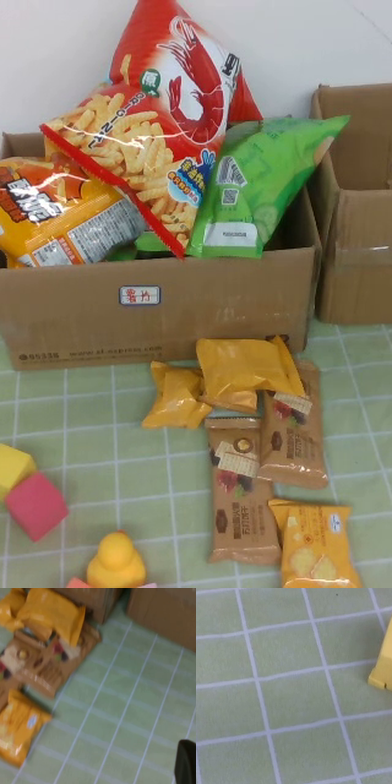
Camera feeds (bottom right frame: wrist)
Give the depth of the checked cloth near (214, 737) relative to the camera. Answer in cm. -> 33.7 cm.
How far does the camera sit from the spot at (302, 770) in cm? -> 32.8 cm.
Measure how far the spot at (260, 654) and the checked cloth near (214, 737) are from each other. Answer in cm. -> 7.2 cm.
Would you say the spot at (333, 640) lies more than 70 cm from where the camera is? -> No.
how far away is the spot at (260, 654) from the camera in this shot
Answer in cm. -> 37.2 cm.
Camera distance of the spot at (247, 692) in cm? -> 35.6 cm.
